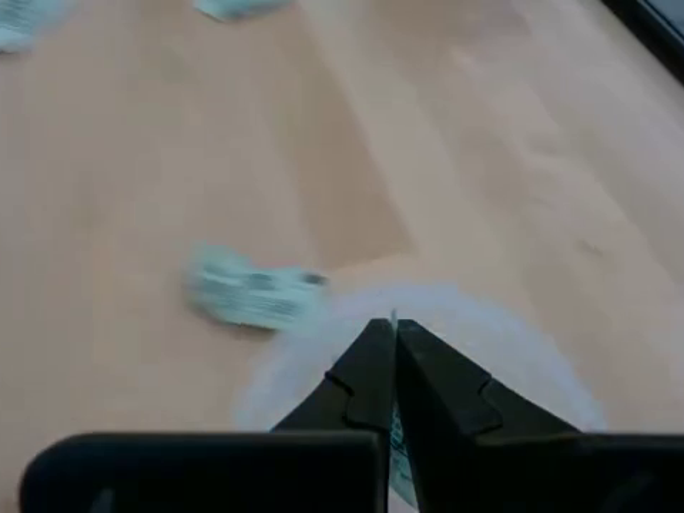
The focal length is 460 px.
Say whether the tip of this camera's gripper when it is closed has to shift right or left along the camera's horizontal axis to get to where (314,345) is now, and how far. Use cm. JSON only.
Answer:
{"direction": "left", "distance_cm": 2.2}

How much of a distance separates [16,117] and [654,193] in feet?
1.131

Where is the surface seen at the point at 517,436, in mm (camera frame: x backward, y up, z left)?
(-55, -22, -22)

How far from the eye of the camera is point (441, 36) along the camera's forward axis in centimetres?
31.9

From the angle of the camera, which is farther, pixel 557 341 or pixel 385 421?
pixel 557 341

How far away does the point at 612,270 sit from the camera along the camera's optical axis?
234 mm

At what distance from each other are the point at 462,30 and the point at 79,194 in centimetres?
27.8

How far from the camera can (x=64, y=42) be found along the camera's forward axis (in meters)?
0.233

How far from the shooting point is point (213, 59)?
0.825 feet

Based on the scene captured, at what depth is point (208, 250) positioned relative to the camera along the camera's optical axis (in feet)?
0.616

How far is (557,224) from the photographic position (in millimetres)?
243

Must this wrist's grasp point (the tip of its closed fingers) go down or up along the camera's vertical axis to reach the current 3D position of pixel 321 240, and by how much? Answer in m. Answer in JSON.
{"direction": "up", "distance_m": 0.026}

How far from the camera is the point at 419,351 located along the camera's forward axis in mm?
85

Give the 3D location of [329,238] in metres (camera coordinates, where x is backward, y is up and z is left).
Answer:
(-0.205, 0.008, 0.005)

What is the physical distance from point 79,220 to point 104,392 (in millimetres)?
72

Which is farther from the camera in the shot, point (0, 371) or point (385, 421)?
point (0, 371)

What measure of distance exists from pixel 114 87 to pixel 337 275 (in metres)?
0.145

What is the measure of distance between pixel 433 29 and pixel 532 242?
180 mm

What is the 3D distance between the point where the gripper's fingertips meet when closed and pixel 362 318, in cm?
7.8

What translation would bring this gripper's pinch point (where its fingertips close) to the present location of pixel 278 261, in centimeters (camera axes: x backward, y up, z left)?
(-8.4, 1.7, 3.8)

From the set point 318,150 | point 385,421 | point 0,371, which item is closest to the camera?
point 385,421

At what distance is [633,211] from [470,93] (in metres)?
0.120

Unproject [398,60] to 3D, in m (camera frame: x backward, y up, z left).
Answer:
(-0.291, 0.125, -0.036)

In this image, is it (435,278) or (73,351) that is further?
(435,278)

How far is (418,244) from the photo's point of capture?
8.45 inches

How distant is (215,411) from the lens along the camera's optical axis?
0.156m

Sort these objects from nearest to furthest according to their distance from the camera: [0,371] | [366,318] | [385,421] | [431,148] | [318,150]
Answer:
[385,421], [0,371], [366,318], [318,150], [431,148]
